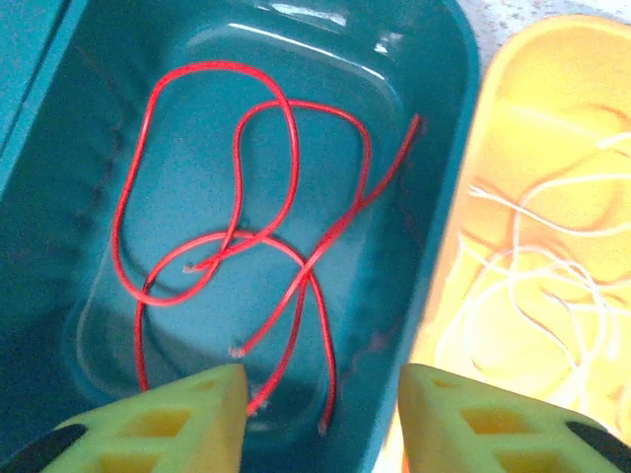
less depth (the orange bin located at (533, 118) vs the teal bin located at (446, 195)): teal bin
